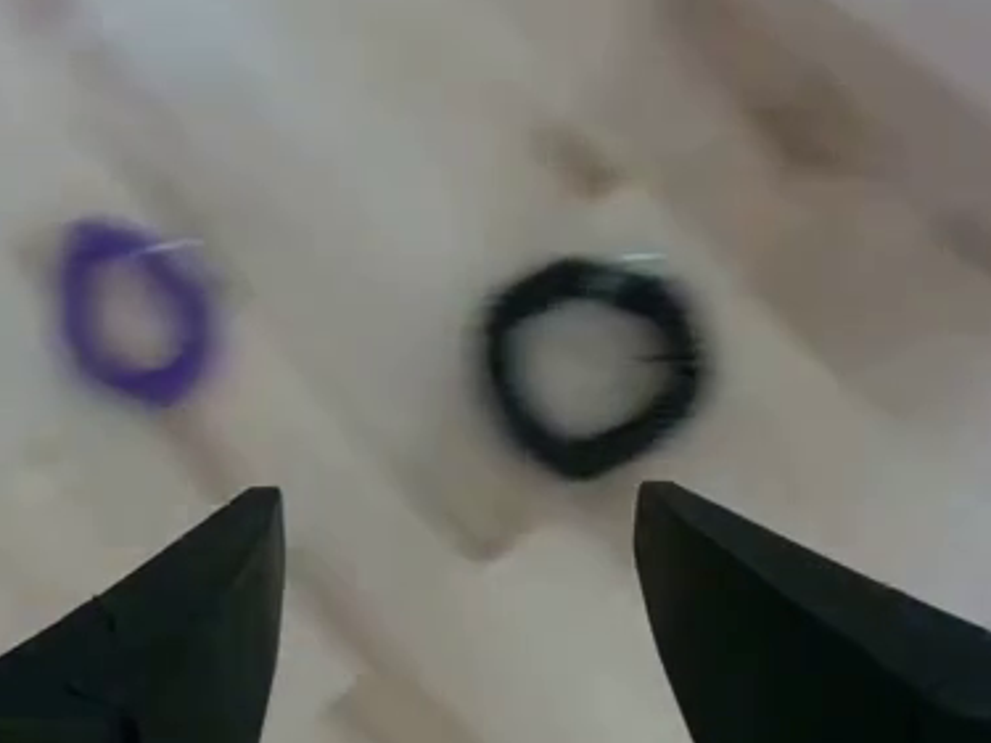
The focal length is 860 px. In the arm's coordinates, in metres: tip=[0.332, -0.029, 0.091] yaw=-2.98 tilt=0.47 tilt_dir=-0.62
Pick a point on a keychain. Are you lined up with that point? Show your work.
Keychain: at (587, 360)
Going straight down, the gripper lands at: (580, 457)
Offset right in the picture ≈ 0.001 m
Offset up in the picture ≈ 0.022 m
Picture right, in the arm's axes = (cos(yaw), sin(yaw)) = (cos(-2.98), sin(-2.98)) = (-0.987, -0.161)
Picture up, in the arm's axes = (-sin(yaw), cos(yaw)) = (0.161, -0.987)
Move = offset right × picture right + offset up × picture up = 0.001 × (-0.987, -0.161) + 0.022 × (0.161, -0.987) = (0.003, -0.022) m
Target = tip + move = (0.332, -0.029) + (0.003, -0.022) = (0.335, -0.051) m
Distance to move = √(0.003² + (-0.022)²) = 0.022 m
Lined up (within 0.02 m)? 0.022 ≥ 0.02, so no
